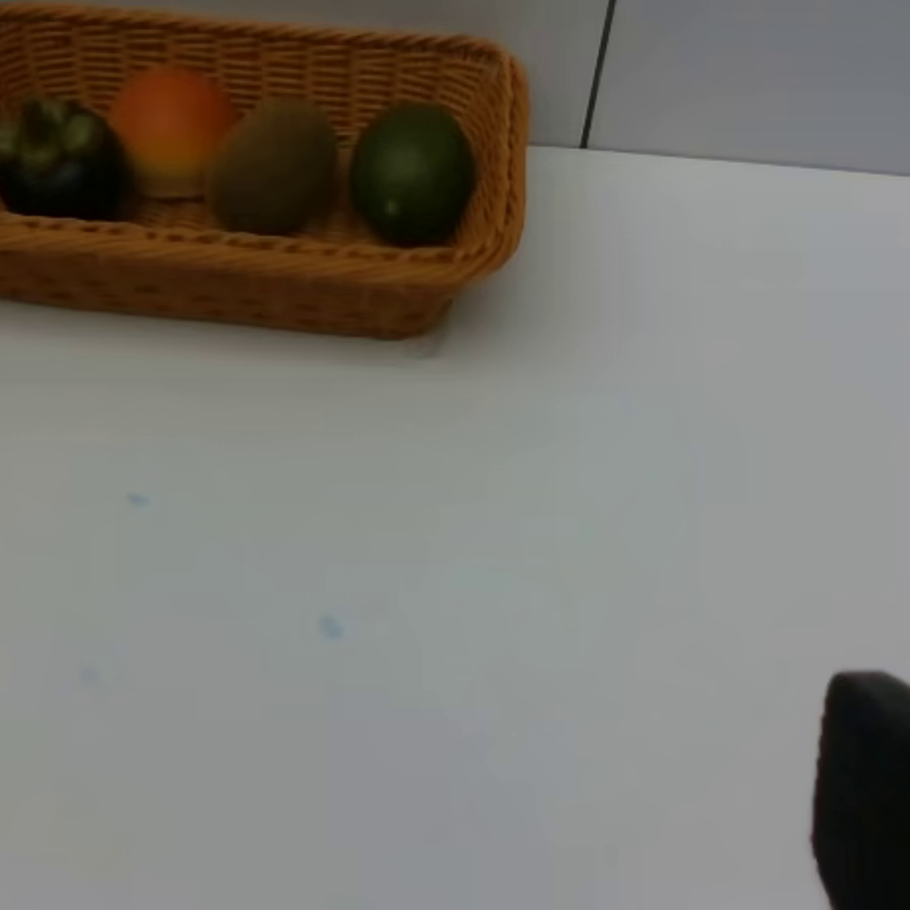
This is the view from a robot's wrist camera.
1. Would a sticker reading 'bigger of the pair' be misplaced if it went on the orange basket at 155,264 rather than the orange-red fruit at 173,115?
no
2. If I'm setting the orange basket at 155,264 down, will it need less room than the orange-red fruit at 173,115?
no
